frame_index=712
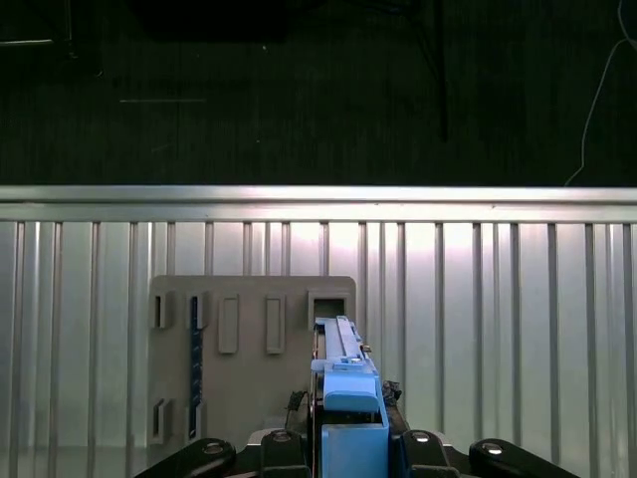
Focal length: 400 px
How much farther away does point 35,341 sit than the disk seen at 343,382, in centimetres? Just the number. 26.5
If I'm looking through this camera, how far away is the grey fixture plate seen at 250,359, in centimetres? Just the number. 39.4
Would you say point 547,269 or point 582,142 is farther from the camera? point 582,142
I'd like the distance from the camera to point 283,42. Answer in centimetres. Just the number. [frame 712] 122.8
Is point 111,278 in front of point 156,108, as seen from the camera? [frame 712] Yep
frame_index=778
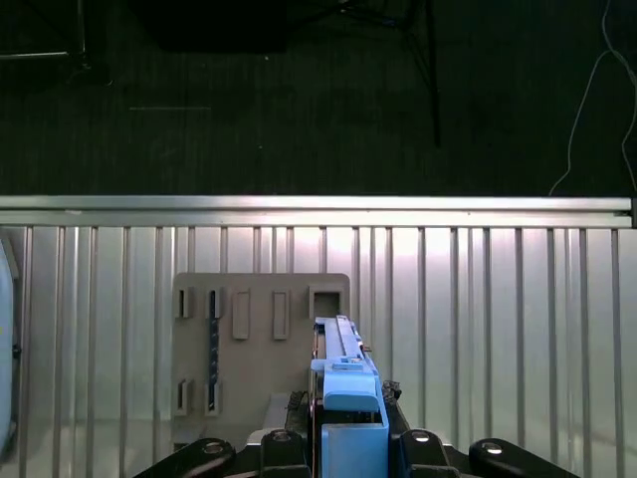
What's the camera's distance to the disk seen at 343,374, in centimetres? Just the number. 14.2
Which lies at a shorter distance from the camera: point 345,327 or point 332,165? point 345,327
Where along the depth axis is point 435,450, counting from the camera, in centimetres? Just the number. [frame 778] 10.6
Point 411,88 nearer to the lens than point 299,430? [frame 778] Nope
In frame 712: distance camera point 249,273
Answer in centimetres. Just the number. 40.5
